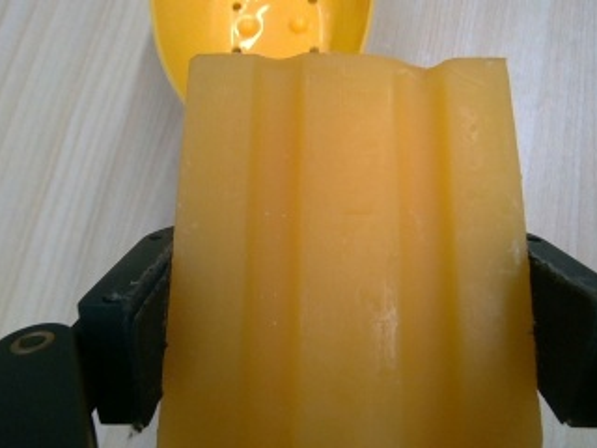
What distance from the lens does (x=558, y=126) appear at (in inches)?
7.02

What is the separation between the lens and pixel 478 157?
0.079 metres

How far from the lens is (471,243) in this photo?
0.250 feet

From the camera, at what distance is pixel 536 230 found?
0.172m

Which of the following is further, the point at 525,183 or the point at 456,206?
the point at 525,183

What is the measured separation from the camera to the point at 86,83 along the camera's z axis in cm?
19.5

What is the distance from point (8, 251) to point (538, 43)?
0.261m

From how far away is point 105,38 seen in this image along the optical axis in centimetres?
19.8

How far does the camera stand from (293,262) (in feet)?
0.249

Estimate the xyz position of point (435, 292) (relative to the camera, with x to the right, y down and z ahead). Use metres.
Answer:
(0.026, 0.013, 0.075)

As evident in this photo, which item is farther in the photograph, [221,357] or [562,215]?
[562,215]

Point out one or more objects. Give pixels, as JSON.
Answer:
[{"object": "scoop", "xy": [265, 27]}]

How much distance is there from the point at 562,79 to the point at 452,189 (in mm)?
149

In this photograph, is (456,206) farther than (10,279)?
No

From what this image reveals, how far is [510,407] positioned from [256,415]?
0.149 feet

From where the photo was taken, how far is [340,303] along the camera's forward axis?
74mm

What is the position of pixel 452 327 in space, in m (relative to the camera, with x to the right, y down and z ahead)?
(0.028, 0.019, 0.074)

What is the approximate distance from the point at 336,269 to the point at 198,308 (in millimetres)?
27
